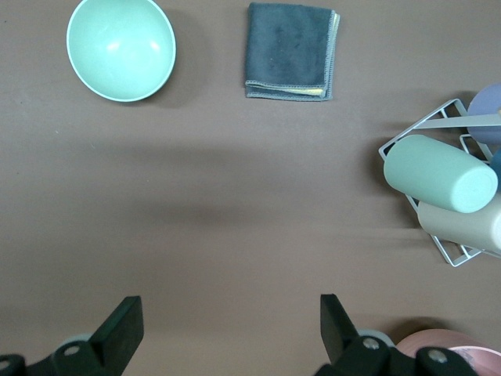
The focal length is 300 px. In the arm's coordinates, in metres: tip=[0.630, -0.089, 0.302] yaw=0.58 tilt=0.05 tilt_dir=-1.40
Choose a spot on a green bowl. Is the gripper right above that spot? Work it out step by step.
Green bowl: pixel (120, 41)
Spot straight below the gripper: (247, 195)
Gap right in the image: about -0.170 m
Gap up in the image: about 0.221 m
Image right, in the arm's axes = (cos(yaw), sin(yaw)) = (cos(0.58), sin(0.58)) = (0.836, 0.548)
Image up, in the arm's axes = (-sin(yaw), cos(yaw)) = (-0.548, 0.836)
Move = gap right * image right + gap up * image up = -0.170 * (0.836, 0.548) + 0.221 * (-0.548, 0.836) = (-0.263, 0.092) m
Goal = tip + move = (0.630, -0.089) + (-0.263, 0.092) = (0.367, 0.003) m
Distance to move = sqrt((-0.263)^2 + 0.092^2) = 0.279 m
Lined up (within 0.02 m)? 0.279 >= 0.02, so no
